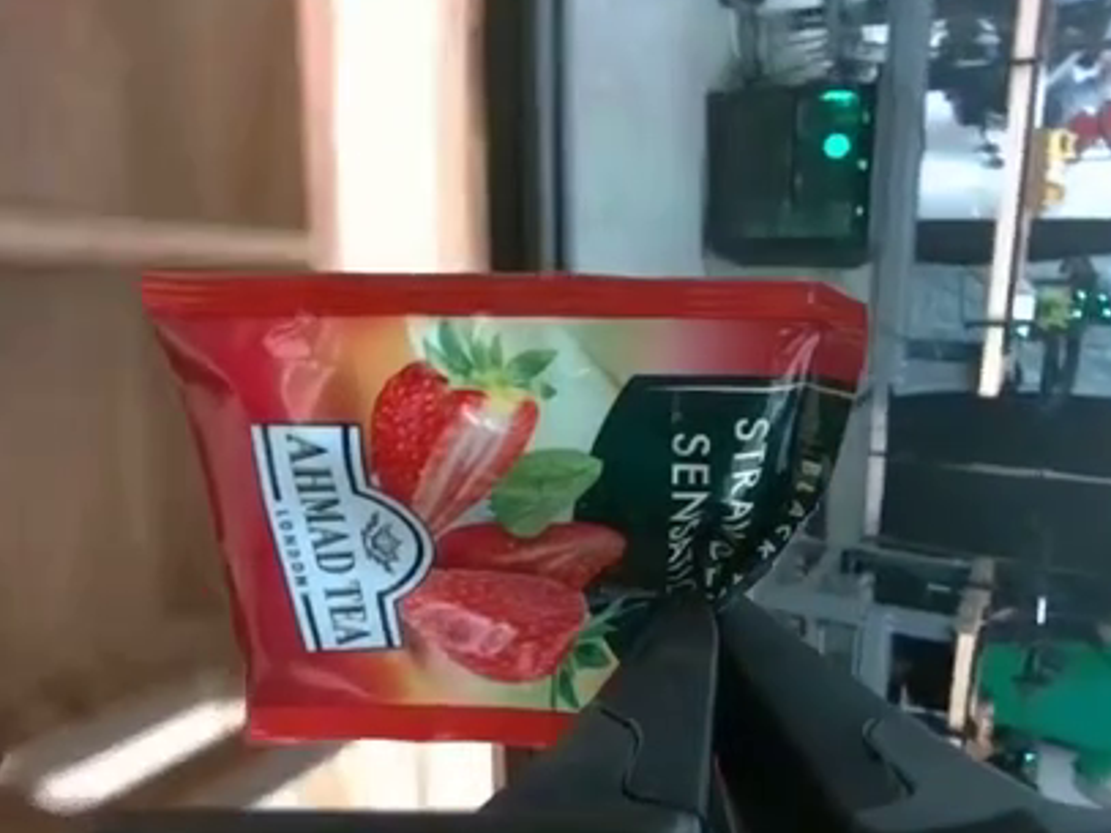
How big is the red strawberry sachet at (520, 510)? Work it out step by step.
Actual size ~ 6.8 cm
Edges: (215, 508), (810, 512)
Size in pixels = sqrt((810 - 215)**2 + (512 - 508)**2) = 595 px
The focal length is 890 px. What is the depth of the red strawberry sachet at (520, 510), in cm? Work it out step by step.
Distance from the camera = focal length * actual size / size in pixels = 890 * 6.8 / 595 = 10.2 cm
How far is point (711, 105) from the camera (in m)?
2.474
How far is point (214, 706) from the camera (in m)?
0.162
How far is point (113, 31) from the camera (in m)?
0.150
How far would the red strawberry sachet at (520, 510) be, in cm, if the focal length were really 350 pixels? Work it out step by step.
Distance from the camera = focal length * actual size / size in pixels = 350 * 6.8 / 595 = 4.0 cm
